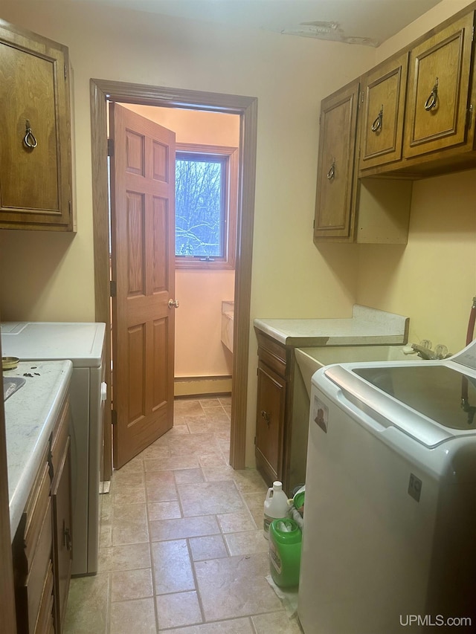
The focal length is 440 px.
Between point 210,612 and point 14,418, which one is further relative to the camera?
point 210,612

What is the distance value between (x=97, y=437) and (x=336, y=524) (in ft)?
3.15

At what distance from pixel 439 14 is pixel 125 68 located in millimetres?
1530

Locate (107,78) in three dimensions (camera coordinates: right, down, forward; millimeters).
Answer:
(-666, -1218, 2246)

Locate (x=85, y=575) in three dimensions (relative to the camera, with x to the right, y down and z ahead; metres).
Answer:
(-0.63, 1.08, 1.83)

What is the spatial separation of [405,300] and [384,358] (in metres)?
0.33

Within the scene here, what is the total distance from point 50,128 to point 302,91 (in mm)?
1414

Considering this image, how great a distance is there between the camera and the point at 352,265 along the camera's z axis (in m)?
2.73

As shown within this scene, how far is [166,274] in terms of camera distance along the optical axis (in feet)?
9.98

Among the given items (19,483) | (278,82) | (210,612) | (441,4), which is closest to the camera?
(19,483)

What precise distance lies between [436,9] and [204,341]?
283 centimetres

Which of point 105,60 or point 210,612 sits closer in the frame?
point 210,612

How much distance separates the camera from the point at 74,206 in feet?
6.89

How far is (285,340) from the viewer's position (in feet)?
7.11

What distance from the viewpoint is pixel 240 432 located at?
107 inches

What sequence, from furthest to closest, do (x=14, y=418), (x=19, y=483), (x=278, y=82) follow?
1. (x=278, y=82)
2. (x=14, y=418)
3. (x=19, y=483)

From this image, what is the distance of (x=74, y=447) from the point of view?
1.70 metres

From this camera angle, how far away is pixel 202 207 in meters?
3.96

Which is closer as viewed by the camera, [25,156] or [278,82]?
[25,156]

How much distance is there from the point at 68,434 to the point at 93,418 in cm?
11

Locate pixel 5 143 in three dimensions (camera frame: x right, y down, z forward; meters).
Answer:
(-0.96, -0.72, 1.81)

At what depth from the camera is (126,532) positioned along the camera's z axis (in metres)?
2.13

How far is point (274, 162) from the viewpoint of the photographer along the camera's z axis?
100 inches
